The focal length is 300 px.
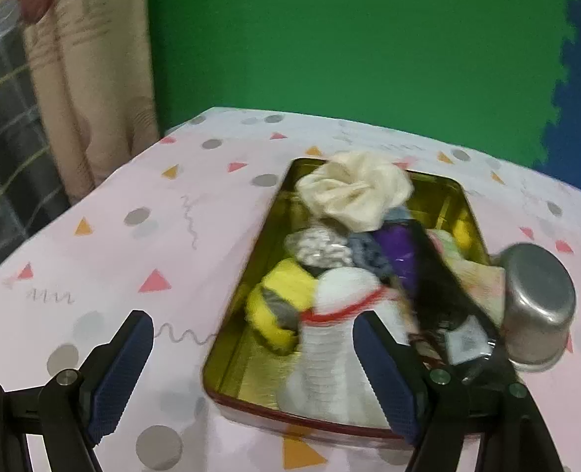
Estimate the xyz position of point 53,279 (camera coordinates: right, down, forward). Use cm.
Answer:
(-23.4, 4.5, 23.3)

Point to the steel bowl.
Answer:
(537, 298)

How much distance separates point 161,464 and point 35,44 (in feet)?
1.78

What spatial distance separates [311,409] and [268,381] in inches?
1.99

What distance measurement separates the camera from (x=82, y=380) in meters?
0.06

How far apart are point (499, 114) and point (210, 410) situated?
52.7 cm

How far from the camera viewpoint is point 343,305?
0.14 m

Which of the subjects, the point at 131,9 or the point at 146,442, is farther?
the point at 131,9

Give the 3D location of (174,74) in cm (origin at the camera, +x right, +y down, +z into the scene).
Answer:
(-24.0, -35.0, 55.1)

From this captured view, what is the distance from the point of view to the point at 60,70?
12.20 inches

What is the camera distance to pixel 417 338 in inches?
6.36

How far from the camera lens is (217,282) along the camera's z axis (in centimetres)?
23.9

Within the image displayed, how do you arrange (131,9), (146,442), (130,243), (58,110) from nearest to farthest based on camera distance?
1. (146,442)
2. (130,243)
3. (58,110)
4. (131,9)

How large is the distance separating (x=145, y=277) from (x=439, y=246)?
0.25 m

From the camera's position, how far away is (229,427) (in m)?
0.16

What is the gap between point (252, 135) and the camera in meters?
0.44

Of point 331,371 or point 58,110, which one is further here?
point 58,110

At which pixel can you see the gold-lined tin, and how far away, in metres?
[235,372], 0.183 metres

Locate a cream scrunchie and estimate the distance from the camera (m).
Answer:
(354, 192), 0.213 m

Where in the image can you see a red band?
(346, 312)

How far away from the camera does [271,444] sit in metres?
0.15
